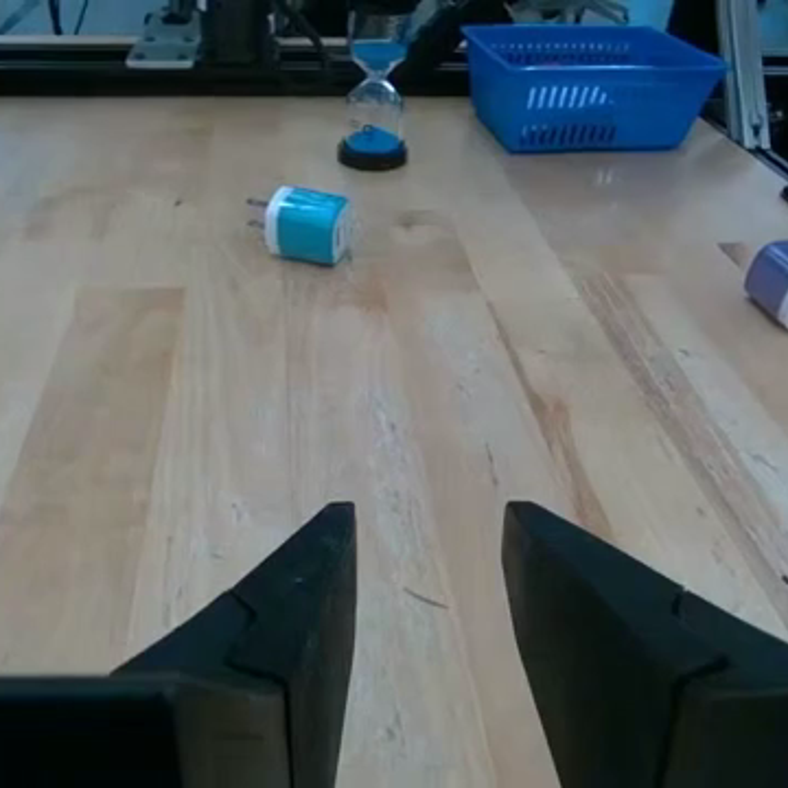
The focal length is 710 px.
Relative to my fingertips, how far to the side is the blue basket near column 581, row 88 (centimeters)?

12.8 right

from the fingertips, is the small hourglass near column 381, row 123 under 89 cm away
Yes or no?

yes

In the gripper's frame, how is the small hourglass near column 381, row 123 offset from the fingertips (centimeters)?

0.2 right / 6.8 up / 38.2 forward

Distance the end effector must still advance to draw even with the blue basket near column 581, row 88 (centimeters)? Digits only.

39.0

